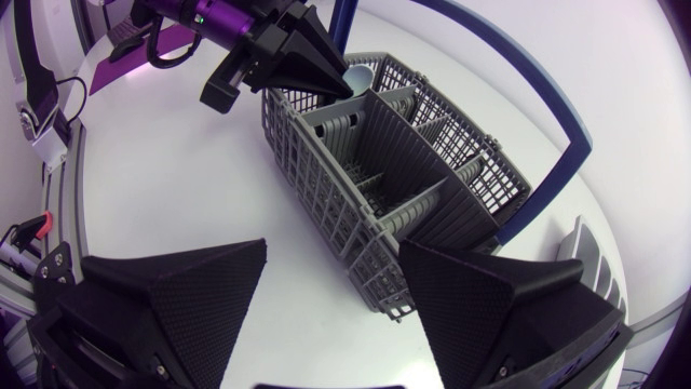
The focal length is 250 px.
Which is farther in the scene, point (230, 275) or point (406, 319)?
point (406, 319)

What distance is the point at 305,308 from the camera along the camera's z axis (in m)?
0.204

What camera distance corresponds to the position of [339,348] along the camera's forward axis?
0.185m

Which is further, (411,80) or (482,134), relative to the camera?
(411,80)

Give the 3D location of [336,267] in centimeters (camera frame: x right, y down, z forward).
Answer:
(0.1, 8.3, 23.1)

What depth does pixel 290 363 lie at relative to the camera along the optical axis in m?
0.171

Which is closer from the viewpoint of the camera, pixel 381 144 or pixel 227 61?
pixel 227 61

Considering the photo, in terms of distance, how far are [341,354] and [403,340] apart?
61 mm

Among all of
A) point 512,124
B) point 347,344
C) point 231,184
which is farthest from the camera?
point 512,124

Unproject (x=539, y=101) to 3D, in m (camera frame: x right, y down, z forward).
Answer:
(0.527, -0.210, 0.447)

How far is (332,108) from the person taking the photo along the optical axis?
0.203m

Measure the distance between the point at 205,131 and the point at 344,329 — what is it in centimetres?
30.1

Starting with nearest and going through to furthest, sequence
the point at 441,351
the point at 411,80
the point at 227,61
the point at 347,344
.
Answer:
the point at 441,351 → the point at 227,61 → the point at 347,344 → the point at 411,80

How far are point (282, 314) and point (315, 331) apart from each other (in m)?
0.034

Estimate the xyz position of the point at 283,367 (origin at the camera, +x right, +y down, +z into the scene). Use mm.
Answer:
(-46, 164, 168)

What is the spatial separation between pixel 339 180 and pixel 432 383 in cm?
22.0

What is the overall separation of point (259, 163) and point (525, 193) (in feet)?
0.936

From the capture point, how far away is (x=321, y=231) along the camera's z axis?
23.9 cm

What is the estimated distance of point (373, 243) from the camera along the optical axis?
147 mm

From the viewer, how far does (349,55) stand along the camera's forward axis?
0.781ft

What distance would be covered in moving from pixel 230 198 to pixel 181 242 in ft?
0.246

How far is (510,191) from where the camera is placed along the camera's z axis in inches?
7.06

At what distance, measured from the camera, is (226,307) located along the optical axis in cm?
6.8
